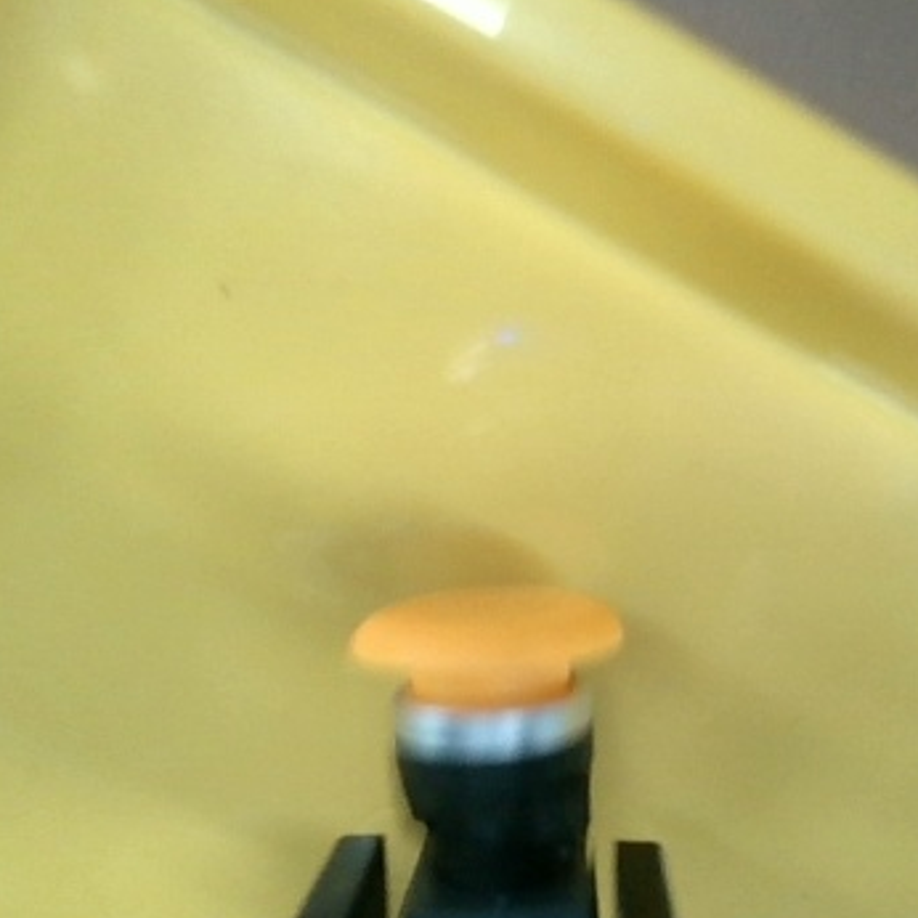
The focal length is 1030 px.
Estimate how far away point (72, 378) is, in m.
0.17
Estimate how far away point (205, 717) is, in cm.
18.1
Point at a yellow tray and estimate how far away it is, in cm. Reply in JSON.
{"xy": [226, 269], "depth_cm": 16.5}
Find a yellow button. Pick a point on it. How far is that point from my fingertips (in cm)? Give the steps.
Where the fingertips would meet: at (504, 900), depth ~ 16.4 cm
Yellow button: at (508, 643), depth ~ 15.2 cm
Ahead = object depth - fingertip depth = 15.2 - 16.4 = -1.2 cm
Right of the fingertips ~ 0.1 cm
Down from the fingertips ~ -4.3 cm
Total distance = sqrt(ahead**2 + right**2 + down**2) = sqrt((-1.2)**2 + 0.1**2 + (-4.3)**2) = 4.5 cm
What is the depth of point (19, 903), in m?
0.19
